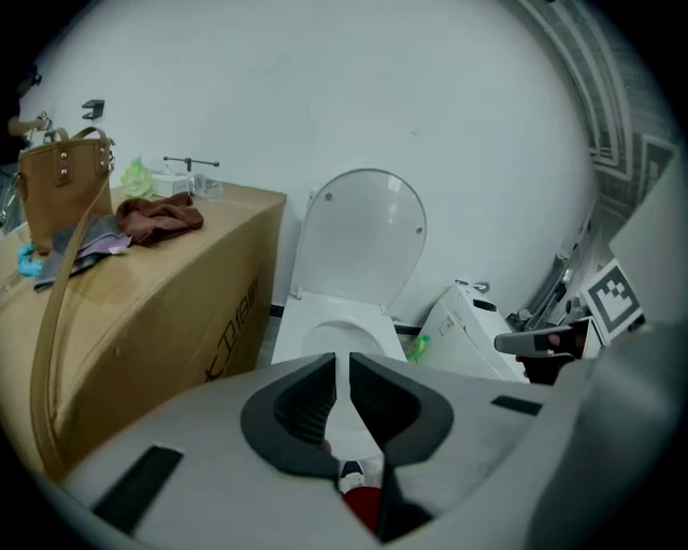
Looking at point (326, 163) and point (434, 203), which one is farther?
point (434, 203)

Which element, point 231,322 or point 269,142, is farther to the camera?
point 269,142

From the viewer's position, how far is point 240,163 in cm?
46.5

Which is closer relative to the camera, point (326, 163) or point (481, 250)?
point (326, 163)

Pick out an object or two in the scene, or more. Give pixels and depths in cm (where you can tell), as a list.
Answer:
- rust-coloured cloth (159, 218)
- lid (360, 242): 44.2 cm
- brown handbag (63, 188)

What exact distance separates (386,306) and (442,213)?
0.509m

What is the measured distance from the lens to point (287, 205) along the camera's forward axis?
580mm

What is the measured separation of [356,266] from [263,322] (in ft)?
1.634

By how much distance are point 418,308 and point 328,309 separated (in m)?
0.722

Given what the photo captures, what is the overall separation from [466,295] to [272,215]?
0.931 metres

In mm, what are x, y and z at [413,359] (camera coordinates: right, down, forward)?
(431, 524, 893)

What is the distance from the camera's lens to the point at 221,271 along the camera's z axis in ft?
0.731

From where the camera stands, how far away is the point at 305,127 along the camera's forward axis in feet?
1.429

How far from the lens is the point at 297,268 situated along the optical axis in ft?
1.472

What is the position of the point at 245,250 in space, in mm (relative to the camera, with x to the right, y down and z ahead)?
(-202, -50, 305)

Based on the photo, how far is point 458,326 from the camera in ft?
2.248

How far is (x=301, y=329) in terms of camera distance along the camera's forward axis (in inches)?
15.80

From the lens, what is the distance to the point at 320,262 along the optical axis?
17.87 inches
